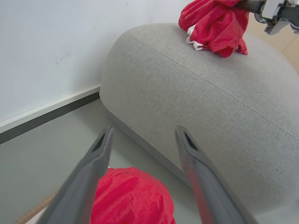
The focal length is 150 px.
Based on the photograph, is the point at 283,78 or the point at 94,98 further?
the point at 94,98

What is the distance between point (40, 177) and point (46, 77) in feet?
0.887

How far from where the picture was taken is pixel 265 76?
1.169 ft

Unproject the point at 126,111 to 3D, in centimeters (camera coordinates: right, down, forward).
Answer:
(-6.5, -0.1, 43.0)

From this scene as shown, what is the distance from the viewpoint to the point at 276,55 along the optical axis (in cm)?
53.0

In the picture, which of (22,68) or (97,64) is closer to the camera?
(22,68)

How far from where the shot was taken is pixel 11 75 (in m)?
0.328

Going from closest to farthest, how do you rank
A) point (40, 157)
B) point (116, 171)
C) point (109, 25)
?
1. point (116, 171)
2. point (40, 157)
3. point (109, 25)

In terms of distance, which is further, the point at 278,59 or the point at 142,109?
the point at 278,59

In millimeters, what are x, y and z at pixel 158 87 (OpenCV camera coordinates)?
(19, -56, 347)

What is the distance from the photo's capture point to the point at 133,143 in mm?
544

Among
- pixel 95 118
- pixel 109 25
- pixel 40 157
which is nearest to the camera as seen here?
pixel 40 157

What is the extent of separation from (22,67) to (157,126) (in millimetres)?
352

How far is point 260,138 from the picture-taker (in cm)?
28.4

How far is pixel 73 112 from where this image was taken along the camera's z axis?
22.04 inches

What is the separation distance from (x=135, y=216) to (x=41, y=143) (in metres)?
0.362

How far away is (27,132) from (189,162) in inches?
21.11

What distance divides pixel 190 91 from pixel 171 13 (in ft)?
1.949

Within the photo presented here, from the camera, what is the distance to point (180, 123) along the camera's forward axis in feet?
1.132

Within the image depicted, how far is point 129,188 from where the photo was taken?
0.259 m

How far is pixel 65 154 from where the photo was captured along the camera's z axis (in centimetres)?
43.4

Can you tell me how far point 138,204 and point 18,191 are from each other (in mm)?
306

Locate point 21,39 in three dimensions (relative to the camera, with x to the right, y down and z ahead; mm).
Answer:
(-274, -156, 308)
